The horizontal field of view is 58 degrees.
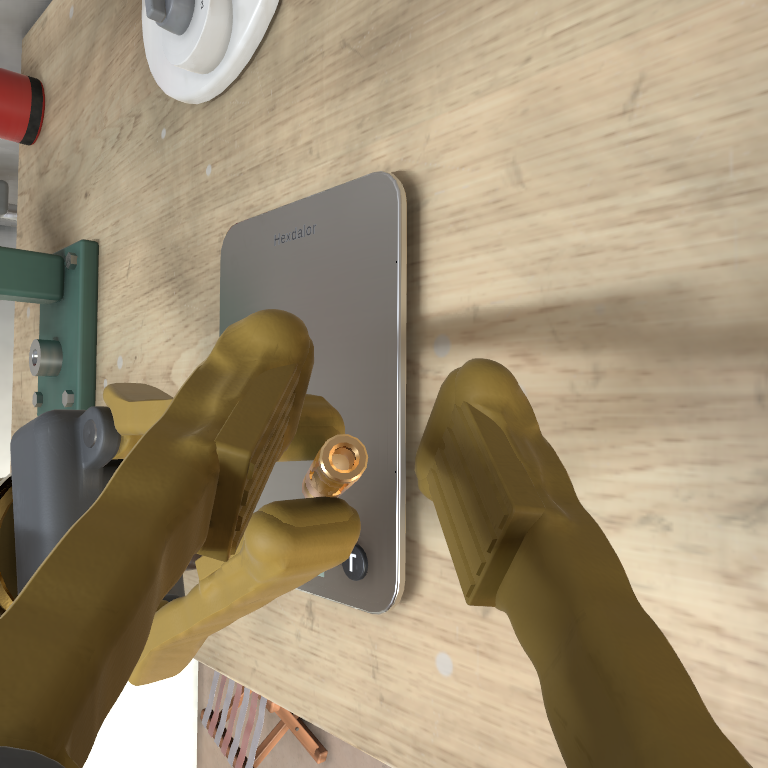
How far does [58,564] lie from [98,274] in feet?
2.107

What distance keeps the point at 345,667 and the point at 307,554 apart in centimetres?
24.4

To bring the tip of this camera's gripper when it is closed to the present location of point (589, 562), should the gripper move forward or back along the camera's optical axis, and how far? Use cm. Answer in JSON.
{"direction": "back", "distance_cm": 3.9}

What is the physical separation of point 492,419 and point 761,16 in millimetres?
201

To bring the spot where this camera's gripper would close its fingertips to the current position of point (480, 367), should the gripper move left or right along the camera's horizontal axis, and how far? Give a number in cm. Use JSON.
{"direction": "right", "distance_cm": 2.1}

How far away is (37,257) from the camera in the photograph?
0.652 meters

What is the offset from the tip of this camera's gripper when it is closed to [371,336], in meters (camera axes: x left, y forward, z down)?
(0.003, 0.206, -0.027)

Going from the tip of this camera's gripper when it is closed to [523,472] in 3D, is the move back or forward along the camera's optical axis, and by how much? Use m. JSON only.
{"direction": "back", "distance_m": 0.026}

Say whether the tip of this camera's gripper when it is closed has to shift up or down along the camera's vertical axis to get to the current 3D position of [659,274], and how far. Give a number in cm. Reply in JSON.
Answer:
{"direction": "up", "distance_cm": 4.4}

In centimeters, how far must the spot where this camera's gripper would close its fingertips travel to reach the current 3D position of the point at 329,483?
2.7

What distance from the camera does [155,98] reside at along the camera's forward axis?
576 mm

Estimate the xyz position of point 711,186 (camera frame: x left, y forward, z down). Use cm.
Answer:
(-11.5, 24.1, -6.9)

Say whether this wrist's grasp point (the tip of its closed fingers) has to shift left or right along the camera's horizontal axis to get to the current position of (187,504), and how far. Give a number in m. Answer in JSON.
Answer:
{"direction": "left", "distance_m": 0.022}

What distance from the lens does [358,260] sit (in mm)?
351

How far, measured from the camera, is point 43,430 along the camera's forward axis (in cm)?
22.6

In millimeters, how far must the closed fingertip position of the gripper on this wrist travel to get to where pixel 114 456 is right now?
126

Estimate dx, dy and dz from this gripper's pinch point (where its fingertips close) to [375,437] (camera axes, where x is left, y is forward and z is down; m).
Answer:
(0.001, 0.202, 0.023)

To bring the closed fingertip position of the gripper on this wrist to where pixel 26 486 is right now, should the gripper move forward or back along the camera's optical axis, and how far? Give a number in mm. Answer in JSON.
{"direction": "forward", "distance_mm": 93}

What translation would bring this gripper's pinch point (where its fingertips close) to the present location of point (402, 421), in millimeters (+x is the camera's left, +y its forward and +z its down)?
(-12, 192, 14)

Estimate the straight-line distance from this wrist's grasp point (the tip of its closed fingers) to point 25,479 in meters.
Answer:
0.152
